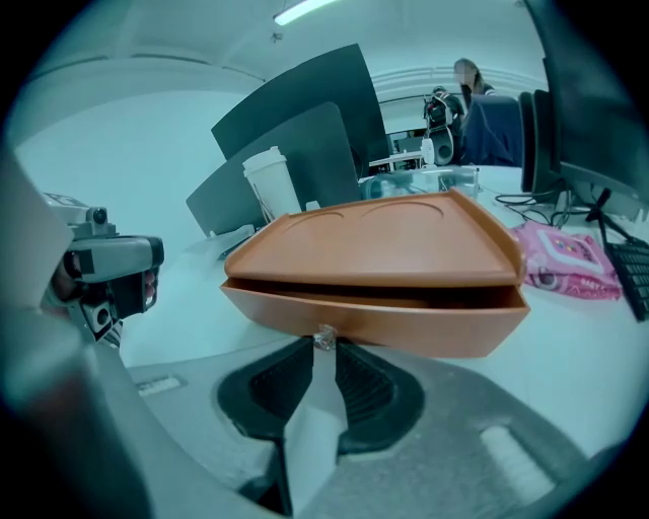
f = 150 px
Work out how far the lid seen at column 375, row 243 is from the camera's viewpoint. Report lengths in cm. Answer: 11.8
Which of the point at column 449, row 173 and the point at column 297, row 124 is the camera farther from? Answer: point at column 297, row 124
Tell me the distance from the camera to the point at column 385, row 136. Report lengths in cm. Answer: 36.3
